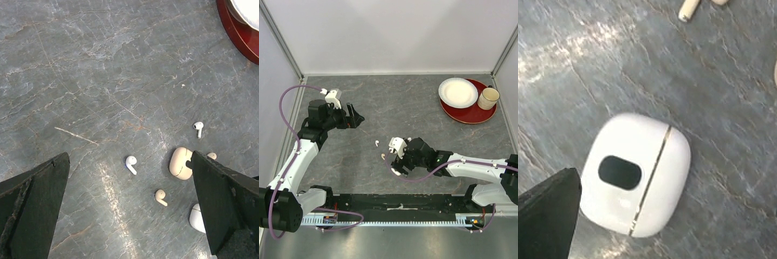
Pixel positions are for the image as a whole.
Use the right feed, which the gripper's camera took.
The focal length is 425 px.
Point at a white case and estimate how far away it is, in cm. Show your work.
Position in the image: (635, 173)
Edges: (616, 231), (653, 119)
Apparent span = sqrt((653 - 616)**2 + (231 - 119)**2) = 118 px
True span ~ 5.2 cm
Depth = focal length * true span / apparent span = 425 * 5.2 / 118 = 18.7 cm
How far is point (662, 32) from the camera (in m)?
0.21
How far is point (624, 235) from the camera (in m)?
0.21
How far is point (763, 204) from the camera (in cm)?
21.2
